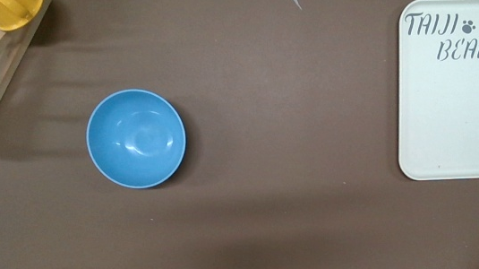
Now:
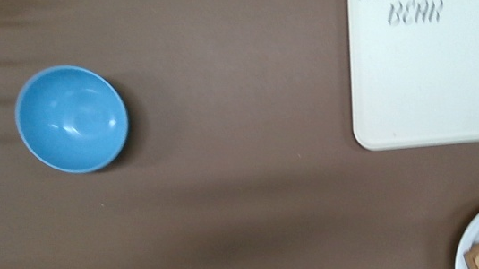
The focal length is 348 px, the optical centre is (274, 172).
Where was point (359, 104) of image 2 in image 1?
[405, 135]
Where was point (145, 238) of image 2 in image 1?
[191, 254]
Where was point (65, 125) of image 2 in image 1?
[127, 143]
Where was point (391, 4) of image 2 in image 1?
[441, 42]
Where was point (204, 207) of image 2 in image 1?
[249, 227]
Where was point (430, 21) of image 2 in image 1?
[478, 58]
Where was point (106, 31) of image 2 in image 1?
[171, 58]
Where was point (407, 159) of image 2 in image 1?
[451, 191]
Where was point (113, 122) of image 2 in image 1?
[170, 142]
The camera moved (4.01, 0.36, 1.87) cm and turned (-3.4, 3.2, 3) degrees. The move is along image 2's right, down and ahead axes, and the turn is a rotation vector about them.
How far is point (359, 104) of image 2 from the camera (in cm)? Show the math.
Match in image 1: (405, 135)
Lens distortion: small
Corrected for the turn = (405, 135) rotated by (3.4, -3.2, -3) degrees = (382, 109)
Parallax in x = 382 - 359 = 23 px
Pixels from centre = 382 - 274 = 108 px
Depth = (focal length * move right - pixels from centre * move ahead) / parallax = (348 * 4.01 - 108 * 1.87) / 23 = (1395.48 - 201.96) / 23 = 1193.52 / 23 = 51.9 cm
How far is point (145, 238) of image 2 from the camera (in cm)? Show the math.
Match in image 1: (191, 254)
Lens distortion: small
Corrected for the turn = (191, 254) rotated by (3.4, -3.2, -3) degrees = (175, 238)
Parallax in x = 175 - 145 = 30 px
Pixels from centre = 175 - 274 = -99 px
Depth = (focal length * move right - pixels from centre * move ahead) / parallax = (348 * 4.01 - (-99) * 1.87) / 30 = (1395.48 - (-185.13)) / 30 = 1580.61 / 30 = 52.7 cm
